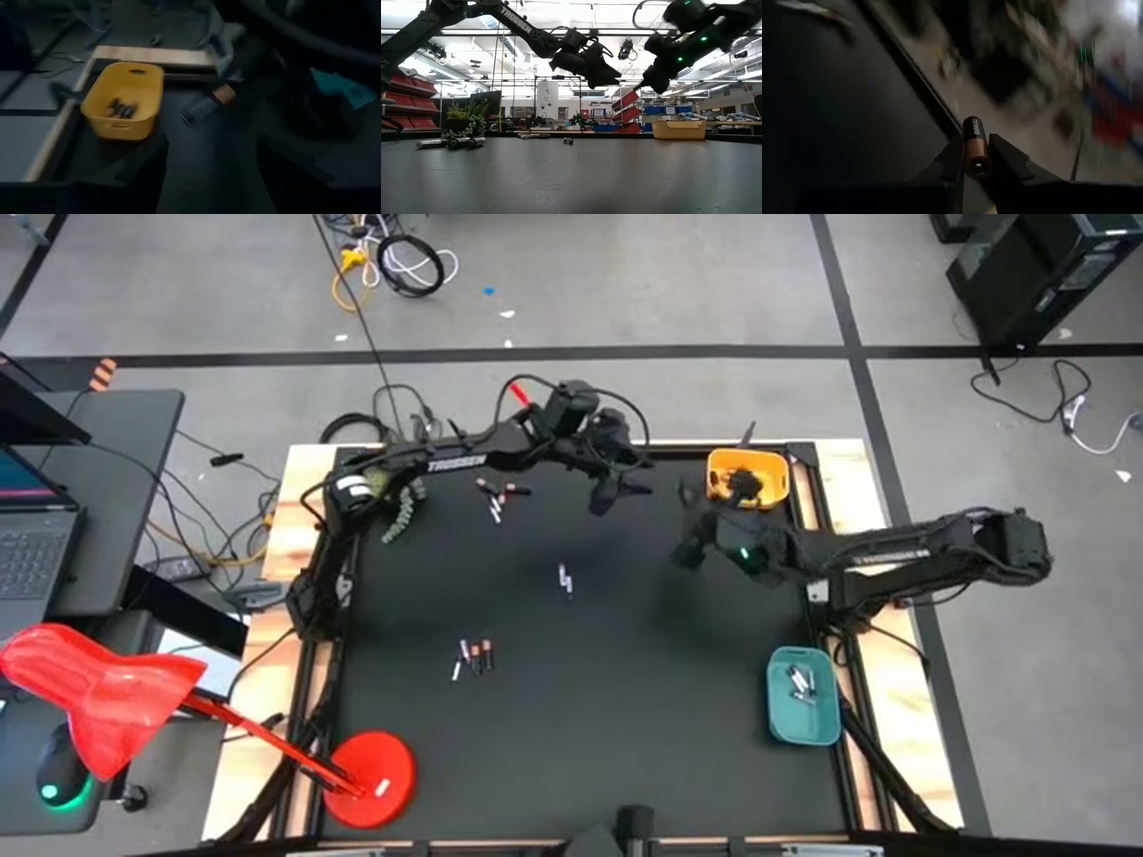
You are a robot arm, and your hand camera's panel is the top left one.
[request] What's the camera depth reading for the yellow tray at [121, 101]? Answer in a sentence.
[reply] In this image, the depth of the yellow tray at [121, 101] is roughly 35.0 centimeters.
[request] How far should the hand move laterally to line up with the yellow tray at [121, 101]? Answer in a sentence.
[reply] The TCP must translate sideways to align with the yellow tray at [121, 101], by 13.8 centimeters to the left.
